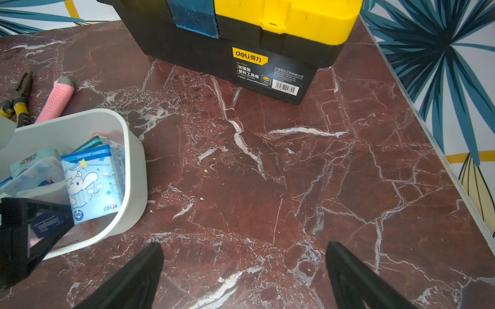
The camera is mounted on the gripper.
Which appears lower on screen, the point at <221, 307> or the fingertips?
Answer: the point at <221, 307>
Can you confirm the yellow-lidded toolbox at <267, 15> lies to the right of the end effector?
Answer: yes
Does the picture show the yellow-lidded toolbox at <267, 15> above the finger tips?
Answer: yes
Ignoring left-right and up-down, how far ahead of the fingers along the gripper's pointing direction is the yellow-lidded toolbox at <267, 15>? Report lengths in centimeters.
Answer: 16.1 centimetres
